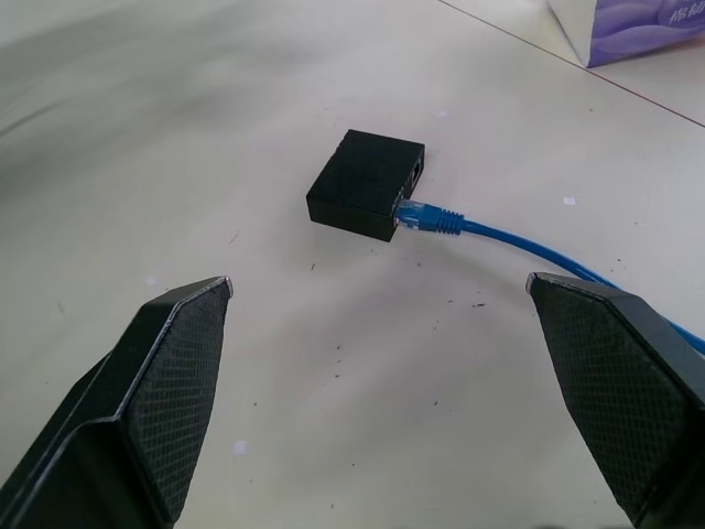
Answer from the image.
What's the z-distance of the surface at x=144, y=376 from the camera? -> around 2.4 in
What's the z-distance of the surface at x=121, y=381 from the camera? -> around 2.4 in
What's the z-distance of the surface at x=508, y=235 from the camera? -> around 7.5 in
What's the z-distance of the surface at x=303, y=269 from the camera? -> around 8.0 in
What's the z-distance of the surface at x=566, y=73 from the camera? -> around 10.1 in
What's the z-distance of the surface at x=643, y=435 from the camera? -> around 2.5 in
